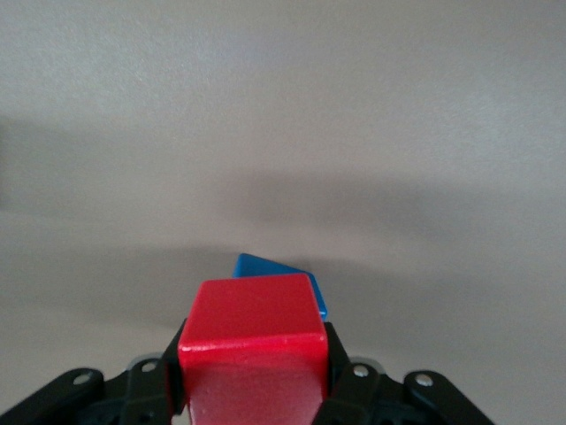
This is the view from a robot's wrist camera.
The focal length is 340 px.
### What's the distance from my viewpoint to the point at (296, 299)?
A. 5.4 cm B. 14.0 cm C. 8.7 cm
B. 14.0 cm

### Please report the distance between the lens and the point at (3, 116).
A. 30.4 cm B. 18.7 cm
B. 18.7 cm

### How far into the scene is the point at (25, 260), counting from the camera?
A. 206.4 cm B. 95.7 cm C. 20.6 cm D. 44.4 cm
C. 20.6 cm

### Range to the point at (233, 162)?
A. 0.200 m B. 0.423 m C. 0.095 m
A. 0.200 m

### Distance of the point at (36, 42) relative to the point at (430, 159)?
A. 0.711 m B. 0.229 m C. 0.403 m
B. 0.229 m

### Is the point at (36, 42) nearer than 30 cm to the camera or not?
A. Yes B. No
A. Yes

